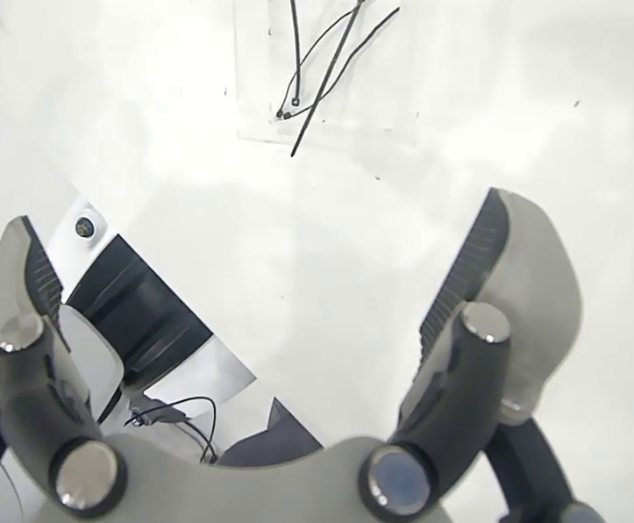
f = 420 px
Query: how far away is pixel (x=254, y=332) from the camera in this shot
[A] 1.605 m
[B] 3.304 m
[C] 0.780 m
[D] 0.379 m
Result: D
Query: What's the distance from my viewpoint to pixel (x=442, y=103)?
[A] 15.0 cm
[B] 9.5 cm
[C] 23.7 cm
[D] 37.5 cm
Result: C
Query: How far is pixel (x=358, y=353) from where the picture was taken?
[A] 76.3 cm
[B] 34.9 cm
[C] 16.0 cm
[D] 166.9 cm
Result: B
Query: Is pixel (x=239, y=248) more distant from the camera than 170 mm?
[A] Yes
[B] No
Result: A
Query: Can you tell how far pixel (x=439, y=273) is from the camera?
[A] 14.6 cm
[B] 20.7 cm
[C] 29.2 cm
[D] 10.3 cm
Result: C
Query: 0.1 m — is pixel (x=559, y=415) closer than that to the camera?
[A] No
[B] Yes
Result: A
